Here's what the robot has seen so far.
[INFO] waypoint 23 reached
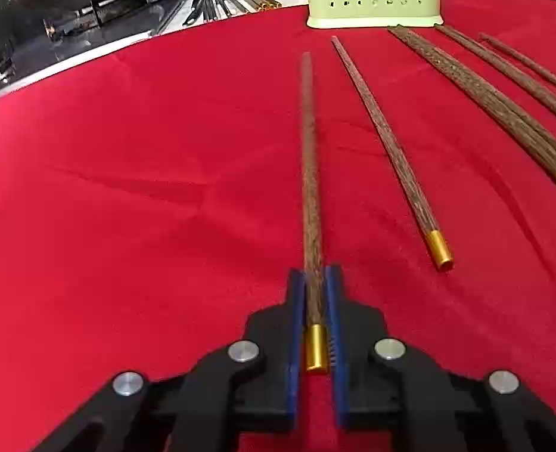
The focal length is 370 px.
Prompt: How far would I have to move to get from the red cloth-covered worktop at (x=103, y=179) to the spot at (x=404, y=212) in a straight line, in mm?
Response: 175

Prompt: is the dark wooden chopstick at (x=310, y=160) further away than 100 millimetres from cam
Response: Yes

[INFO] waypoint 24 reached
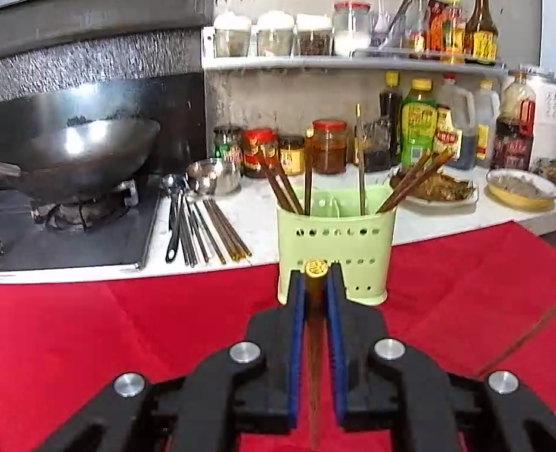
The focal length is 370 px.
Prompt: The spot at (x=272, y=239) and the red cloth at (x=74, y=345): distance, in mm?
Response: 364

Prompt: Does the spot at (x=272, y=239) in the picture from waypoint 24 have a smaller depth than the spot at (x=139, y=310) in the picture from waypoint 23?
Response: No

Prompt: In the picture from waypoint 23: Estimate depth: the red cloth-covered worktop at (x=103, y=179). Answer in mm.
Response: 210

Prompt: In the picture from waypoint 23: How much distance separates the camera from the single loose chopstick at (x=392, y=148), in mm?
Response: 176

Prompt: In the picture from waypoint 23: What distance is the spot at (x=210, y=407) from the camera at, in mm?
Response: 66

